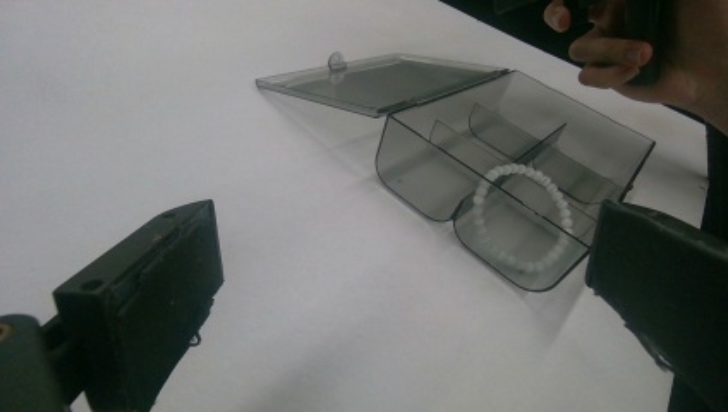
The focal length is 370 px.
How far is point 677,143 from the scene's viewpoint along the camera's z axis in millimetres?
420

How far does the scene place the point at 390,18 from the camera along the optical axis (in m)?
0.517

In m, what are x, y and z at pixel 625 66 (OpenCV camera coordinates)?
(0.209, -0.112, 0.295)

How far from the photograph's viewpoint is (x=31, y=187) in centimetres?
17.1

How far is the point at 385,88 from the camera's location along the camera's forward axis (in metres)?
0.336

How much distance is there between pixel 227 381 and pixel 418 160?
5.53 inches

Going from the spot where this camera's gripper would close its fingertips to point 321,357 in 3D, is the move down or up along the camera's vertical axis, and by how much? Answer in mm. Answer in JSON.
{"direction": "down", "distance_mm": 57}

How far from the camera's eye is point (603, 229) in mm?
77

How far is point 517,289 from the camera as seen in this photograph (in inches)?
7.80

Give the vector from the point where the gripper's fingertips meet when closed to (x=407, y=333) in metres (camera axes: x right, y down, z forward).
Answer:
(0.009, 0.054, 0.051)

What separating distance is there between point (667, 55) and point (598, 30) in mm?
55

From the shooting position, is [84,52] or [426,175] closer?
[426,175]

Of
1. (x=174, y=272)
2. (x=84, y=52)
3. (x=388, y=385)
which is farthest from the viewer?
(x=84, y=52)

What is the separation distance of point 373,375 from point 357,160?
141mm

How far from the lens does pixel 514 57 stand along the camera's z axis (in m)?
0.519

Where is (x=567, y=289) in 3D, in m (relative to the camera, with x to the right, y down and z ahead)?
(0.114, 0.046, 0.207)

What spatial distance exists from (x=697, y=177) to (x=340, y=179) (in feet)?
1.205

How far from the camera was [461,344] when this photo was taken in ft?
0.543

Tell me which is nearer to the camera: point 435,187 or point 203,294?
point 203,294

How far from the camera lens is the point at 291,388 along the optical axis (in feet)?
0.441

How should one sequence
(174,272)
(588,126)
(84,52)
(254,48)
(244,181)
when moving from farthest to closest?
1. (254,48)
2. (588,126)
3. (84,52)
4. (244,181)
5. (174,272)

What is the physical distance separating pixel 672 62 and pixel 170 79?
385mm

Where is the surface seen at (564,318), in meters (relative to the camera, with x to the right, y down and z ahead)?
(0.103, 0.058, 0.191)

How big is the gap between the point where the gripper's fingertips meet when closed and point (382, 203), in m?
0.112

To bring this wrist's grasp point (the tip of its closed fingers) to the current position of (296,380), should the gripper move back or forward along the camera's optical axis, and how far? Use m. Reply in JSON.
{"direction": "forward", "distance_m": 0.026}

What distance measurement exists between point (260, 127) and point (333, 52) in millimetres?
169

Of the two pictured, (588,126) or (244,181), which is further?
(588,126)
